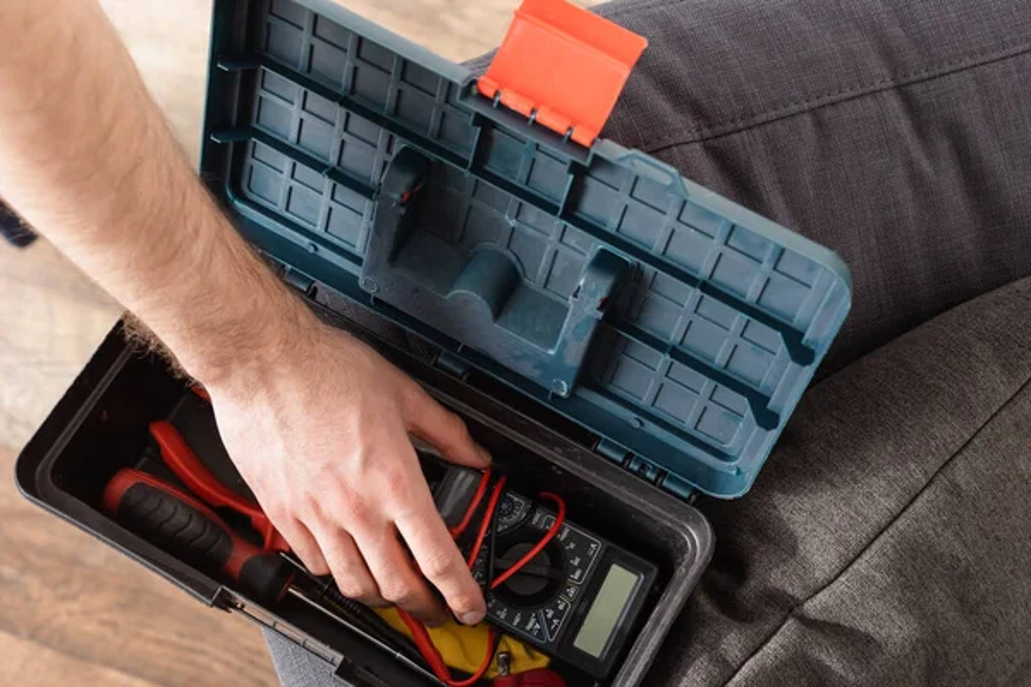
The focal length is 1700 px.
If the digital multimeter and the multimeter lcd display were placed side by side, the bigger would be the digital multimeter.
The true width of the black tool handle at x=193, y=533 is 3.0 cm.
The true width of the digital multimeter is 7.0 cm.
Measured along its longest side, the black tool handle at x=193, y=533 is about 11.2 cm.
